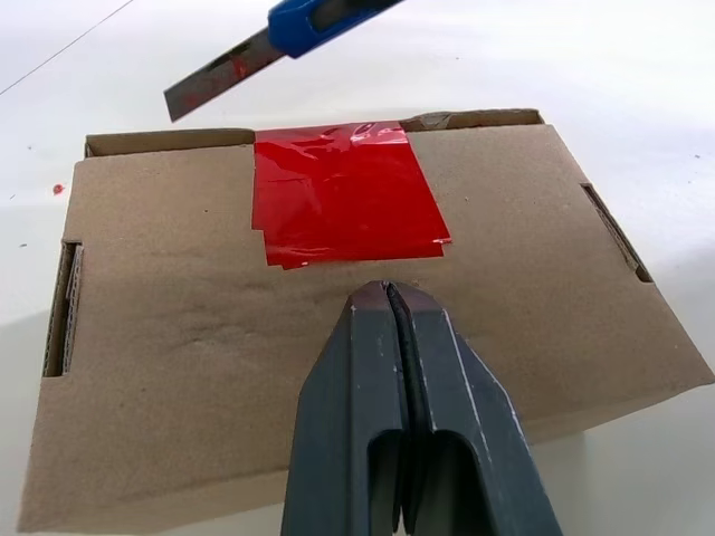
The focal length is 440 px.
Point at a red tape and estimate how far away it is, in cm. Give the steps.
Position in the image: (341, 192)
Edges: (254, 201), (428, 187)
Size in the image = sqrt((428 - 254)^2 + (201 - 187)^2) = 175 px
True size: about 4.9 cm
Depth = focal length * true size / size in the image = 440 * 4.9 / 175 = 12.3 cm
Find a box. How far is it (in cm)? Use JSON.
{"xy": [184, 345], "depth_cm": 9.5}
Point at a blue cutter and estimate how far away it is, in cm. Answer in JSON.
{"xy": [302, 25], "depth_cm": 11.7}
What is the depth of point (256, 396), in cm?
8.9
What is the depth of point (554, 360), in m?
0.101
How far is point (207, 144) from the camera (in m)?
0.134
